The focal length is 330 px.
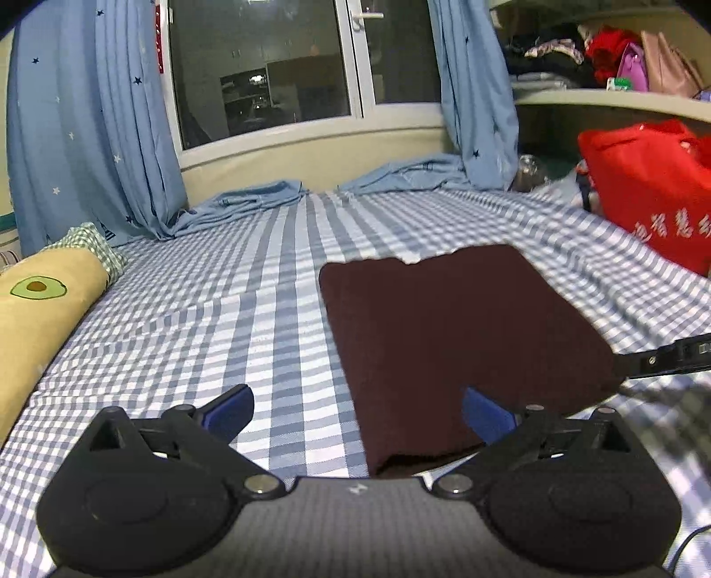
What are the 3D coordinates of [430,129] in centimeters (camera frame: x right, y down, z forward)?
(30.2, -76.9, 124.4)

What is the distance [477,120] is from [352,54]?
623 mm

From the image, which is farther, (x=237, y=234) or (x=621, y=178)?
(x=237, y=234)

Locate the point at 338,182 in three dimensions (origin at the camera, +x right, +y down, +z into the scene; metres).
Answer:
(-0.086, -0.516, 1.284)

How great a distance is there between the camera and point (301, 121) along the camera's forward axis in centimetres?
123.3

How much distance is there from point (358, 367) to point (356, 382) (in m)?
0.017

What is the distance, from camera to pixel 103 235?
1.082 m

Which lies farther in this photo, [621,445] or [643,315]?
[643,315]

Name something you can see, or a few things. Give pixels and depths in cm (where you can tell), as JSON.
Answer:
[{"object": "yellow avocado-print pillow", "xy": [40, 307]}, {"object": "shelf", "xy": [613, 100]}, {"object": "red bag", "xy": [645, 187]}, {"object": "dark maroon garment", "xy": [449, 338]}, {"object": "bed", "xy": [276, 285], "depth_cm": 53.1}]

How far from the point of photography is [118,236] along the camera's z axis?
108.4 centimetres

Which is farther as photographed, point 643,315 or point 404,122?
point 404,122

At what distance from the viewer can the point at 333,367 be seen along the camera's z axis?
34.4cm

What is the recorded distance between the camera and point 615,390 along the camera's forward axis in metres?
0.238

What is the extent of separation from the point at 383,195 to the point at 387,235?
434 mm

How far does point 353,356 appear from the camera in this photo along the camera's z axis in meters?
0.294

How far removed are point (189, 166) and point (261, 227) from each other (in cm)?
54.2

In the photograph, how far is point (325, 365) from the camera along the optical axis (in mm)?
350

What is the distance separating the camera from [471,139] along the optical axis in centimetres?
105.4
